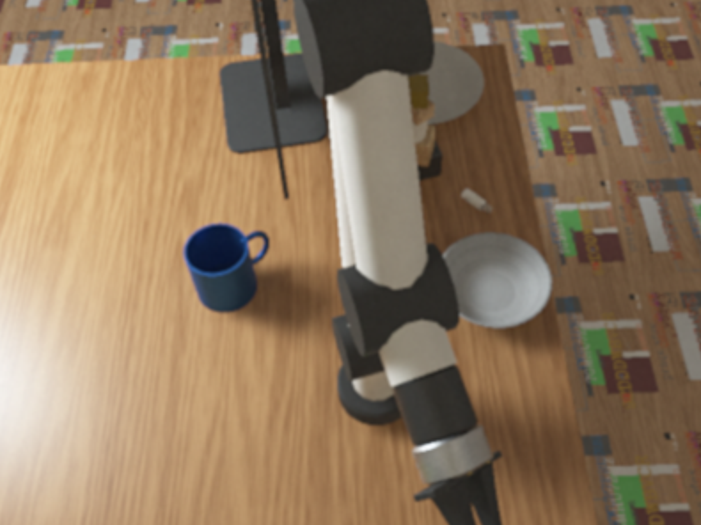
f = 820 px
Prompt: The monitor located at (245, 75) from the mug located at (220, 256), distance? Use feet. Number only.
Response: 1.3

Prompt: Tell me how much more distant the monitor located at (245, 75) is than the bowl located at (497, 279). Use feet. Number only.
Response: 0.9

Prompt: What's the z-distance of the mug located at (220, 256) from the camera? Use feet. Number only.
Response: 4.0

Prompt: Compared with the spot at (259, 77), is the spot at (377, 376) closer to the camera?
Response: yes

